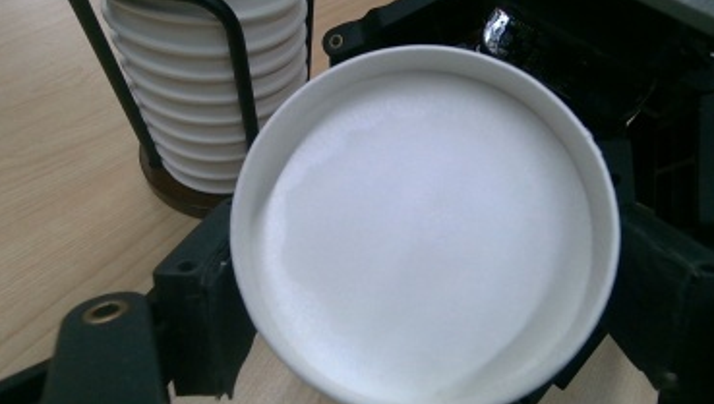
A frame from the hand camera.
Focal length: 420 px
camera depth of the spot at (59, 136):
10.5 inches.
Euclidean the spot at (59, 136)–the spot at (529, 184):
11.5 inches.
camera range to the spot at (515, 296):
2.7 inches.
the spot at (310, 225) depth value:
3.0 inches.
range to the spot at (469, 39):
5.1 inches.
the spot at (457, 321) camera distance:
2.7 inches.
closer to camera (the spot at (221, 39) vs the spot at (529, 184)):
The spot at (529, 184).
